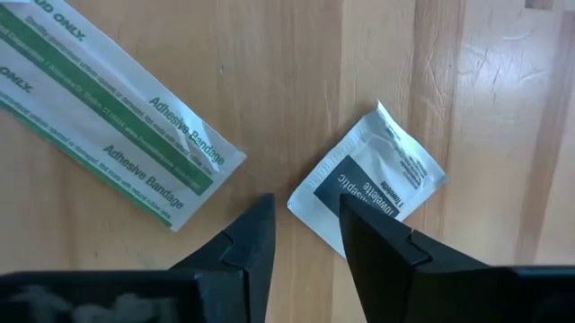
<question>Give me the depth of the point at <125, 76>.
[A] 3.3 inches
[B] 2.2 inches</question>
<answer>A</answer>
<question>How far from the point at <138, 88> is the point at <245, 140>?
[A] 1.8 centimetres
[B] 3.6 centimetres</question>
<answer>B</answer>
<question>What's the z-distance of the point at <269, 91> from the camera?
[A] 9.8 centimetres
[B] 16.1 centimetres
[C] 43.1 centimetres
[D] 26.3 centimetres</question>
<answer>A</answer>
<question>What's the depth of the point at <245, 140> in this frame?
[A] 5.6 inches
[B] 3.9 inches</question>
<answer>B</answer>
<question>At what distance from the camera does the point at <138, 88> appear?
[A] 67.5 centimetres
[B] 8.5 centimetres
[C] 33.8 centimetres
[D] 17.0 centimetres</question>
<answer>B</answer>
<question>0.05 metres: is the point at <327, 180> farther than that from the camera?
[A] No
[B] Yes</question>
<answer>B</answer>
